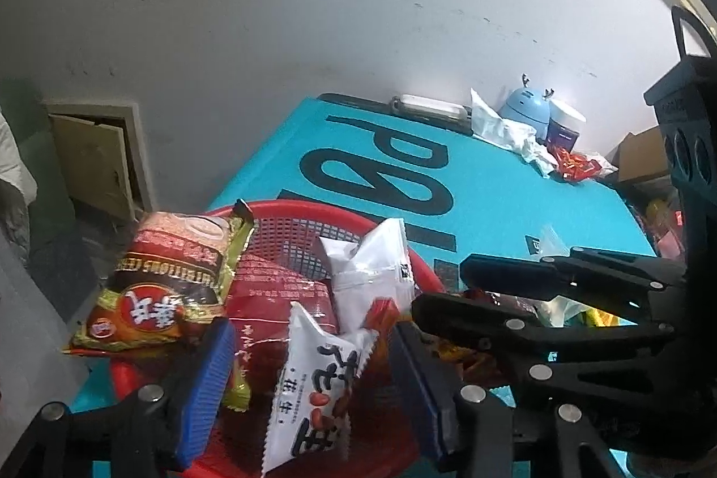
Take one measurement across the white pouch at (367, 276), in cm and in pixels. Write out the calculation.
True span ≈ 4.8 cm
Edge pixels: (332, 285), (411, 267)
Span in pixels = sqrt((411 - 332)^2 + (285 - 267)^2) = 81 px
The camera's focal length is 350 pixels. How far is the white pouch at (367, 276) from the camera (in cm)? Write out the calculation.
Distance = focal length * true span / span in pixels = 350 * 4.8 / 81 = 20.7 cm
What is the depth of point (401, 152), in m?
0.42
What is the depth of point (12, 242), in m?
0.47
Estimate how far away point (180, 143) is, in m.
0.75
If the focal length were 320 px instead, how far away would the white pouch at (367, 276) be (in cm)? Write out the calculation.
Distance = focal length * true span / span in pixels = 320 * 4.8 / 81 = 19.0 cm
